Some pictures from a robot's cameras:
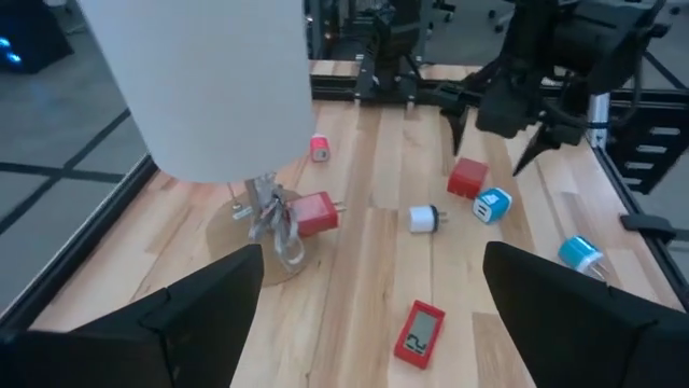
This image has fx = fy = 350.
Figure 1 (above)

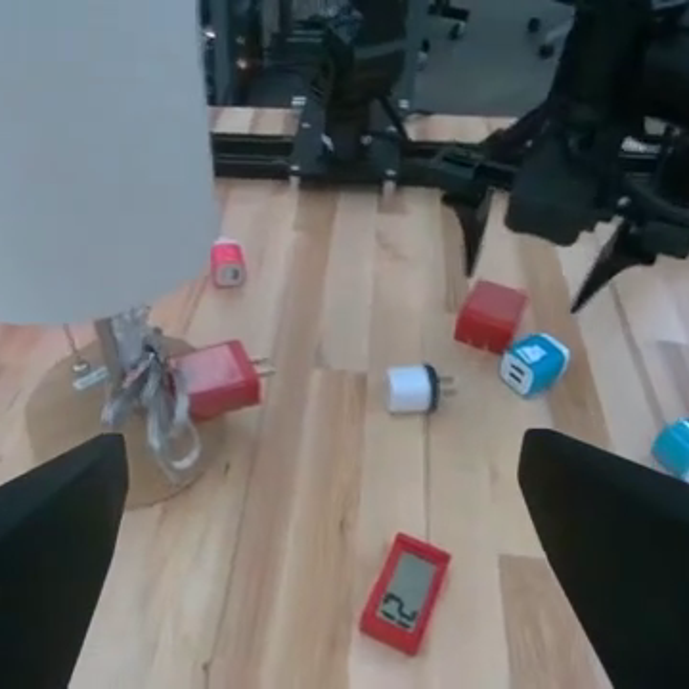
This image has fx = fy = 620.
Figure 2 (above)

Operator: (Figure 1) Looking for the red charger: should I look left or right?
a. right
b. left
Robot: a
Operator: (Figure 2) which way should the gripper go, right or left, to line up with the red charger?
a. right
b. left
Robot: a
